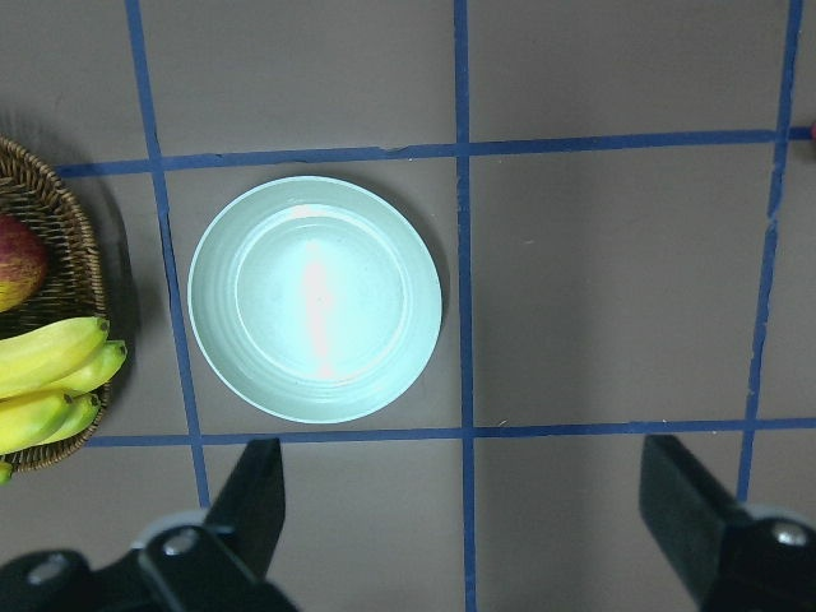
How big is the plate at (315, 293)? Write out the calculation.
Real size ≈ 19.6 cm
Edges: (188, 299), (440, 299)
Size in the image = 440 - 188 = 252 px
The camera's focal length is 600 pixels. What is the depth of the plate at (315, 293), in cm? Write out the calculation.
Distance from the camera = focal length × real size / size in the image = 600 × 19.6 / 252 = 46.7 cm
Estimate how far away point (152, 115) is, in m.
0.454
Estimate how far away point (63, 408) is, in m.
0.439
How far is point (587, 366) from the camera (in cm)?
49.6
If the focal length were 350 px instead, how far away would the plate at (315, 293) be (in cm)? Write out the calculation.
Distance from the camera = focal length × real size / size in the image = 350 × 19.6 / 252 = 27.2 cm
